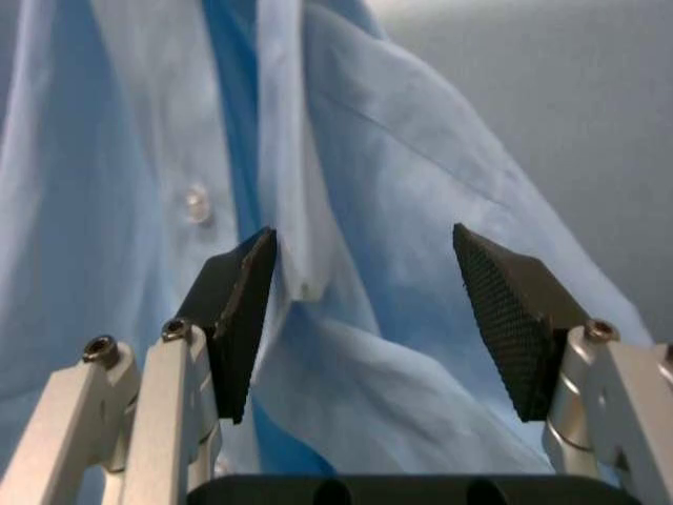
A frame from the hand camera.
What's the depth to the surface at (621, 108), in cm? -> 40.1
Estimate the distance from the camera to the surface at (552, 125). Answer in cm. -> 44.5
How much distance separates the camera from the surface at (447, 55), in cm? -> 49.3
